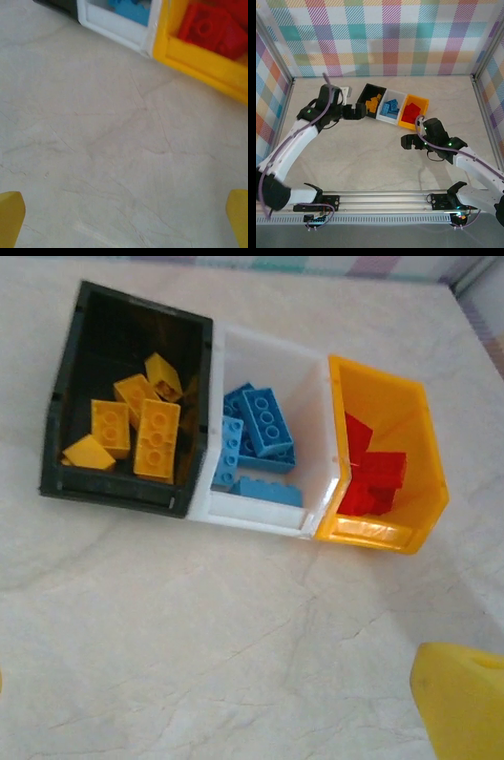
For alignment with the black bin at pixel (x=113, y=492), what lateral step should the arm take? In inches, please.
2.8 in left
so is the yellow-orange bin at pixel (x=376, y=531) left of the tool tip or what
no
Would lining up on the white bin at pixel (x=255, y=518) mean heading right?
yes
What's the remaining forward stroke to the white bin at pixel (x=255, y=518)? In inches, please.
roughly 9.9 in
